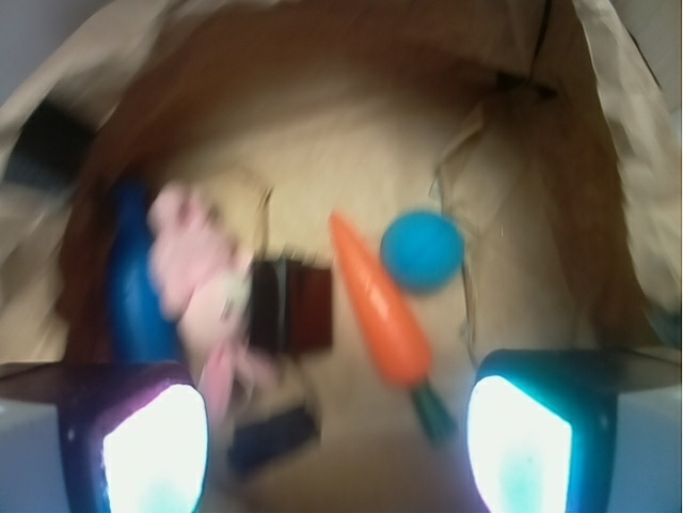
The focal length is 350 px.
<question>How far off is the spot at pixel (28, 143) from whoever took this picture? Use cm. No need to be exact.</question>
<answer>Approximately 11 centimeters</answer>
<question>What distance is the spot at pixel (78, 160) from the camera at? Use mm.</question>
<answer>Approximately 123 millimeters</answer>
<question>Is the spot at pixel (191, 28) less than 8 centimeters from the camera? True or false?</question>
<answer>False</answer>
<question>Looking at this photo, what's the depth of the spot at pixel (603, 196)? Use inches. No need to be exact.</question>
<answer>Approximately 6 inches</answer>
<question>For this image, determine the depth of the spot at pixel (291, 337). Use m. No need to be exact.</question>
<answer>Approximately 0.16 meters</answer>
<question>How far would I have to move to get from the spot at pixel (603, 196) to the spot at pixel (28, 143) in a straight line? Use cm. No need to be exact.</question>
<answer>Approximately 25 centimeters</answer>
